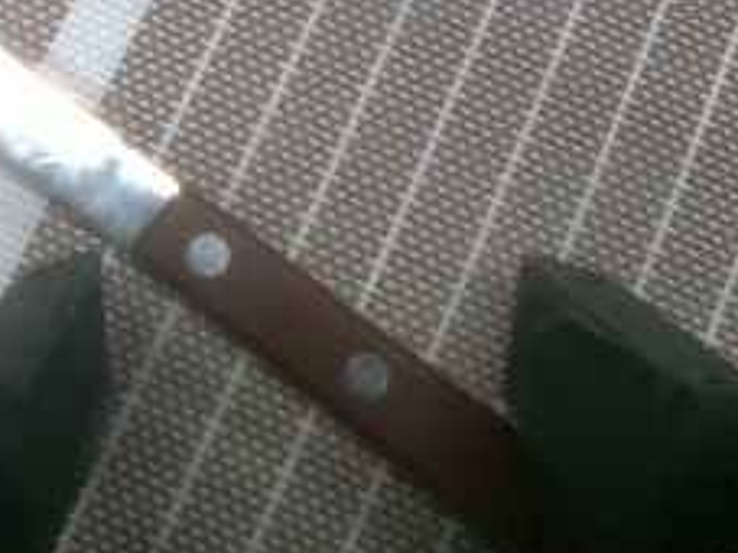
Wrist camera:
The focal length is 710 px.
[request] i need the depth for the knife @ (x=271, y=300)
A rough figure will do.
[reply] 109 millimetres
[request] i need the depth for the striped mat @ (x=564, y=76)
A rough figure will do.
[reply] 126 millimetres
[request] i need the depth for the point at (x=125, y=105)
A rough figure will do.
[reply] 112 millimetres
[request] i need the depth for the point at (x=1, y=108)
A rough figure will do.
[reply] 105 millimetres
[request] i need the depth for the point at (x=186, y=121)
A rough figure will do.
[reply] 113 millimetres
[request] i need the depth for the point at (x=157, y=307)
A rough figure will do.
[reply] 109 millimetres
[request] What depth would a depth sensor at the camera report for the point at (x=489, y=528)? A rough figure will do.
[reply] 95 millimetres
[request] Which object has the greater depth, the point at (x=424, y=242) or the point at (x=677, y=404)?
[reply] the point at (x=424, y=242)
